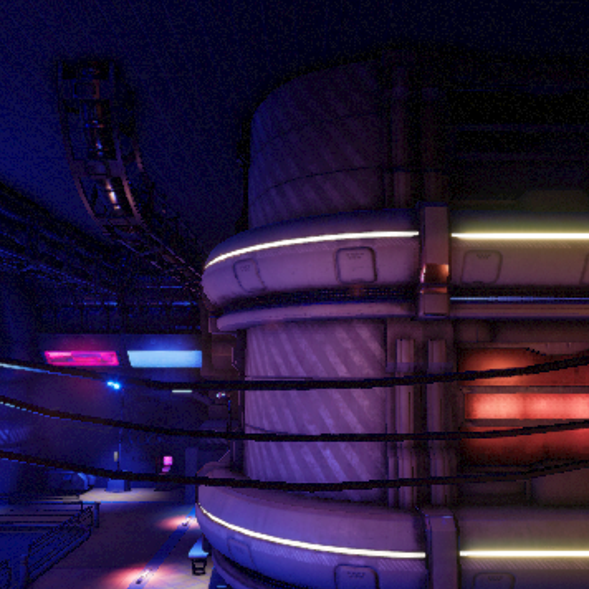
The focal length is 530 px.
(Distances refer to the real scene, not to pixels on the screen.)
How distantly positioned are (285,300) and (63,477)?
25.6 meters

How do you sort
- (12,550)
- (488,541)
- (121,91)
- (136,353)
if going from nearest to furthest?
(488,541) → (121,91) → (12,550) → (136,353)

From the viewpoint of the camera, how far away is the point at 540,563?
7336mm

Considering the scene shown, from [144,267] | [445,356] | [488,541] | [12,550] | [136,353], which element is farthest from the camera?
[136,353]

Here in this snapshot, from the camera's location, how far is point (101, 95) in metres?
10.4

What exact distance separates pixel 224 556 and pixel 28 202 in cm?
1439

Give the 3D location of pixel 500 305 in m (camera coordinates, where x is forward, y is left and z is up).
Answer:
(8.20, -3.26, -0.17)

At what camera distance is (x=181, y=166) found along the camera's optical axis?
1564 centimetres

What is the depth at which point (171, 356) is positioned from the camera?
31236 millimetres

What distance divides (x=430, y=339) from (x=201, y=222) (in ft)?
48.7

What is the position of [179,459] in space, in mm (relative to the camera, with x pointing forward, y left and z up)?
(31063, 6642, -9621)

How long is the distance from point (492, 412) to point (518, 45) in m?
6.60

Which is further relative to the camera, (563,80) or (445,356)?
(563,80)

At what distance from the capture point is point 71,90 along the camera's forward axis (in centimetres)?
1037

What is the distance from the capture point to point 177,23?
30.2 feet

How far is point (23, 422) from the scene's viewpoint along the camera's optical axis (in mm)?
29927

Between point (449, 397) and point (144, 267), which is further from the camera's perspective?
point (144, 267)

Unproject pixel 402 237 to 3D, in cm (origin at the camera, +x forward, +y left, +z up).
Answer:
(804, -167, 87)

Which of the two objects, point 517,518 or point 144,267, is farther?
point 144,267

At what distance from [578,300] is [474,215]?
2.17 m

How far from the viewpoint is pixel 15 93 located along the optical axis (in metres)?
11.7

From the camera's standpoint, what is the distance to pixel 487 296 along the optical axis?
834 cm

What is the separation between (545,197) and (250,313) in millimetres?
5522
